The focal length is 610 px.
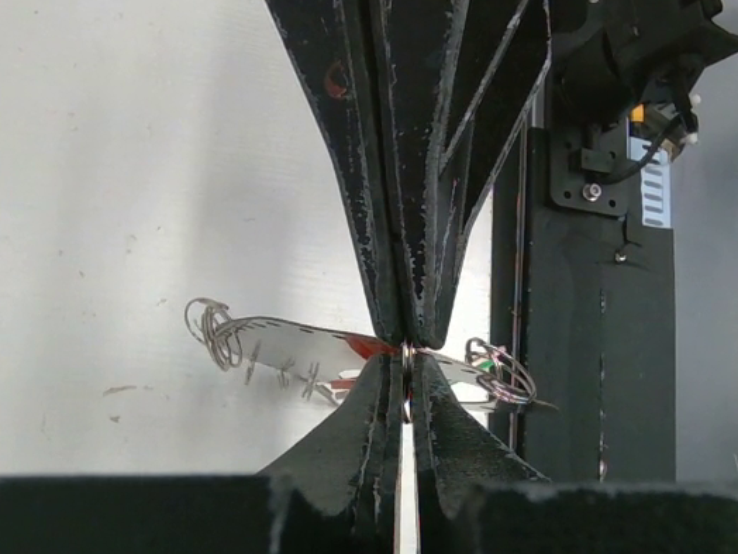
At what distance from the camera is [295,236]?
0.40m

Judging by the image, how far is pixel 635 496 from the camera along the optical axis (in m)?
0.03

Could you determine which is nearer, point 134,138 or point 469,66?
point 469,66

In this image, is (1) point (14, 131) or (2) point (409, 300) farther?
(1) point (14, 131)

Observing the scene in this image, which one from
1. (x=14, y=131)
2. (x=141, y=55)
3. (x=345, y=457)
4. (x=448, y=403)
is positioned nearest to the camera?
(x=345, y=457)

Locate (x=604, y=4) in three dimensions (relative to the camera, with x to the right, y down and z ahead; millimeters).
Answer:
(158, -182, 401)

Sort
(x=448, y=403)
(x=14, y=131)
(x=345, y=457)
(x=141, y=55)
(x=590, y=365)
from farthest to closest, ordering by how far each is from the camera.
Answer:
(x=590, y=365) → (x=141, y=55) → (x=14, y=131) → (x=448, y=403) → (x=345, y=457)

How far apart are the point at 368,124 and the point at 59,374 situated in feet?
1.02

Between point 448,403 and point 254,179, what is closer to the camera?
point 448,403

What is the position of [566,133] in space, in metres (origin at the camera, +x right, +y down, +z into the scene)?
(0.152, -0.110, 0.462)

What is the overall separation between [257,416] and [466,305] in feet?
0.52

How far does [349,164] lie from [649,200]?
43.4cm

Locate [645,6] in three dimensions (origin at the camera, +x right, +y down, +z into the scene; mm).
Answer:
(173, -169, 373)

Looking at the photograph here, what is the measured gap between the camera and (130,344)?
1.200ft

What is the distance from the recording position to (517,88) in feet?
0.47

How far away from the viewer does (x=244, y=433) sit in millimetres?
372

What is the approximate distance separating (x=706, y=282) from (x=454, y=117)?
44.5cm

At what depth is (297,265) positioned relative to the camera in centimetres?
39.9

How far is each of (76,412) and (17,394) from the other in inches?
1.25

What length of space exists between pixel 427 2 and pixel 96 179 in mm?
329

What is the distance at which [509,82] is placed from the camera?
0.463 feet

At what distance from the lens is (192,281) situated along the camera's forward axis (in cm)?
38.1

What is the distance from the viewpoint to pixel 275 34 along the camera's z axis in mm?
425
